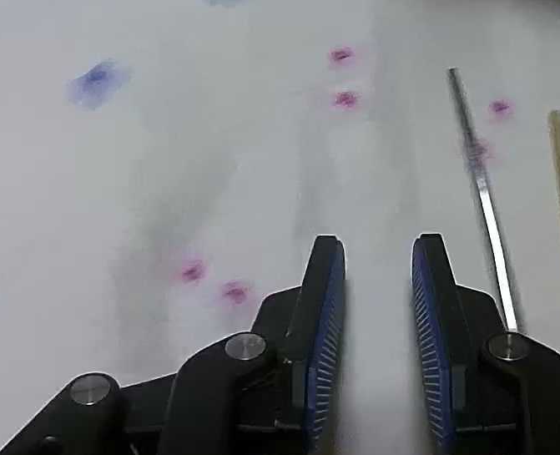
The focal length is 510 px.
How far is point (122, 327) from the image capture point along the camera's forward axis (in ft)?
0.438

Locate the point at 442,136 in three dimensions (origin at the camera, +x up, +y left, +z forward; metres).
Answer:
(0.028, -0.052, 0.157)

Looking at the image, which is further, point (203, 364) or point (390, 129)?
point (390, 129)

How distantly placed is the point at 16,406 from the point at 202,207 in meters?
0.080

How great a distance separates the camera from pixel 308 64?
0.538 ft

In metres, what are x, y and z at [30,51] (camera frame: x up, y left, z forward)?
(0.057, 0.091, 0.161)

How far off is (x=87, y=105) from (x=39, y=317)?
6.8 cm

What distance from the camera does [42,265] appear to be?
0.137 m

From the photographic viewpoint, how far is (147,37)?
16.5 centimetres

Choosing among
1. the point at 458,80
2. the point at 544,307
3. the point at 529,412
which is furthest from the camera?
the point at 458,80

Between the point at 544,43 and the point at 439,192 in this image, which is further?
the point at 544,43

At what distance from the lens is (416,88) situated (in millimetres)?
163

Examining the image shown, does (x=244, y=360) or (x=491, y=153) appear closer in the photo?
(x=244, y=360)

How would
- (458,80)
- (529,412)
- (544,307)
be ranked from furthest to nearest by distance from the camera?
(458,80) > (544,307) > (529,412)

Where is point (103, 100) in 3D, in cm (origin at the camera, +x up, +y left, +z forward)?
(3.8, 5.8, 15.6)

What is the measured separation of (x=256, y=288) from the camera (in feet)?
0.456

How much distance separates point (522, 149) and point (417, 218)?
47 millimetres

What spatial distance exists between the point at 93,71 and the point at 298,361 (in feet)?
0.409

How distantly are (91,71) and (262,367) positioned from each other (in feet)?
0.404

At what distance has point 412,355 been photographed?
5.27 inches

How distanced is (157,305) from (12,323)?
0.144ft

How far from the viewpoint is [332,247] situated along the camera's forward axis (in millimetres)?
125

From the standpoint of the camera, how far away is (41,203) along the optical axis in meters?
0.143
